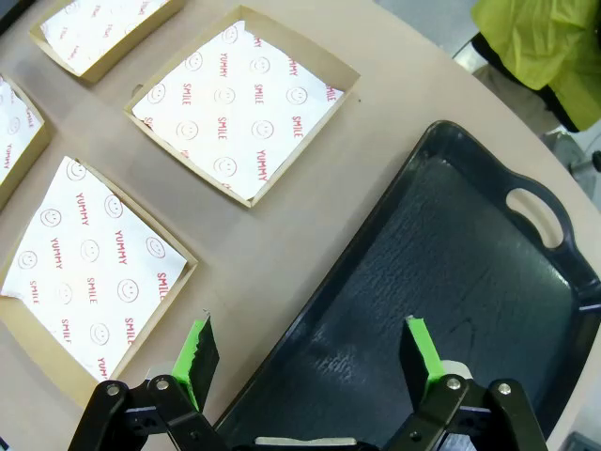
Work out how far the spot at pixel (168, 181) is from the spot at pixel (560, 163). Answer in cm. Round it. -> About 42 centimetres, straight-line.
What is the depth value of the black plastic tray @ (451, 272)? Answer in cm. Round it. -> 27 centimetres from the camera.
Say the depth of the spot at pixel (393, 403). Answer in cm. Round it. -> Approximately 24 centimetres.
